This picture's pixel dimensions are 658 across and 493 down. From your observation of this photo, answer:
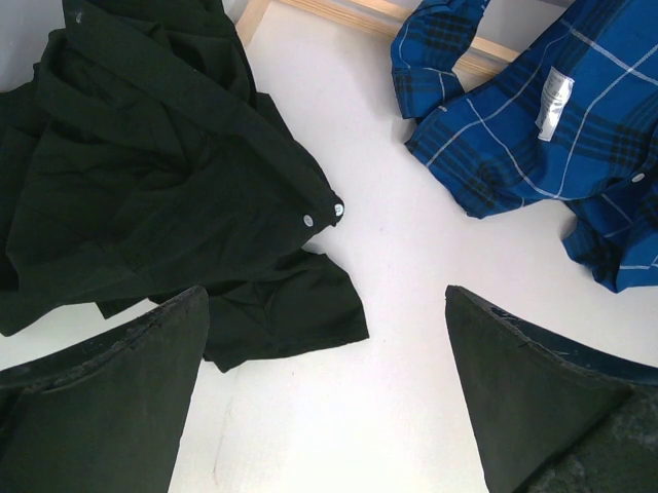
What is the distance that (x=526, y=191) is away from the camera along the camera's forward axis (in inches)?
15.48

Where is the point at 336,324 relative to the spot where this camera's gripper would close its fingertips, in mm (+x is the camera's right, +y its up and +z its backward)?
(6, -51, -214)

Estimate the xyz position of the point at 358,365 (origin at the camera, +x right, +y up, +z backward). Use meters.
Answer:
(0.024, -0.106, -0.360)

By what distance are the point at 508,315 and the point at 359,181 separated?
1.027 feet

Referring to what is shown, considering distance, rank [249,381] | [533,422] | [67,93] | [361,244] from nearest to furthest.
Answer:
1. [533,422]
2. [67,93]
3. [249,381]
4. [361,244]

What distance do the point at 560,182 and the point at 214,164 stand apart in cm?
32.4

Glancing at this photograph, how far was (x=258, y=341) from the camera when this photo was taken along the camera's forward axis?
1.105 feet

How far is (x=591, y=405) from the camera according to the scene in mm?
66

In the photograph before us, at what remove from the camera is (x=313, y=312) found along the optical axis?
36.1 cm

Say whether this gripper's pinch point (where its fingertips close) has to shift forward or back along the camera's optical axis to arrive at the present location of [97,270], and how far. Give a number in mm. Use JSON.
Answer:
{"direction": "forward", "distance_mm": 110}

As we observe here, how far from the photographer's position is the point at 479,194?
15.92 inches

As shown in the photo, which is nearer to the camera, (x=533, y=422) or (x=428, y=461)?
(x=533, y=422)

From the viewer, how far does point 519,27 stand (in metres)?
0.511

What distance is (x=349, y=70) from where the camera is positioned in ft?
1.470

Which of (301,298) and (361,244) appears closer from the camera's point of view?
(301,298)

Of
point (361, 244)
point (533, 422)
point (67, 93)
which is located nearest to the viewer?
point (533, 422)

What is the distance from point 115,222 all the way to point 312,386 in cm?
20.6

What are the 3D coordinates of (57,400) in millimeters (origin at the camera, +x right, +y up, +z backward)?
(-47, -26, -67)

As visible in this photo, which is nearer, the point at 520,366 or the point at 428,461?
the point at 520,366

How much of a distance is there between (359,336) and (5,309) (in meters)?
0.266

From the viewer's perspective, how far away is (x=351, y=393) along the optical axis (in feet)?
1.156

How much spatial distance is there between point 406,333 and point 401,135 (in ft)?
0.693

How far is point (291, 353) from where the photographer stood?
351 millimetres

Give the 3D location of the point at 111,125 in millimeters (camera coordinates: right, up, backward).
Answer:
(-168, 93, -302)

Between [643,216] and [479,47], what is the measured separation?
24.0cm

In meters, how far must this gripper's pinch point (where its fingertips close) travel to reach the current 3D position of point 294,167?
0.200

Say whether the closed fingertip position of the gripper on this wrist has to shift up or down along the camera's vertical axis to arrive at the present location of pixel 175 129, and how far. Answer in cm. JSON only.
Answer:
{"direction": "up", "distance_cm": 11.0}
